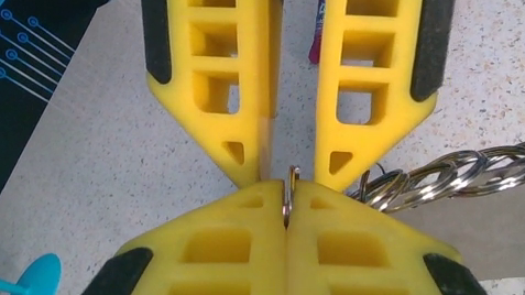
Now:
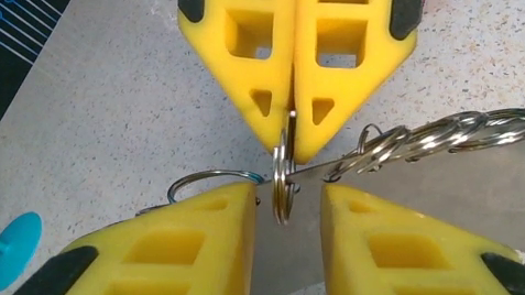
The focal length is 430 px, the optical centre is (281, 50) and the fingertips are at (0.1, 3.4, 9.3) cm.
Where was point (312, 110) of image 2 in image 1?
[329, 162]
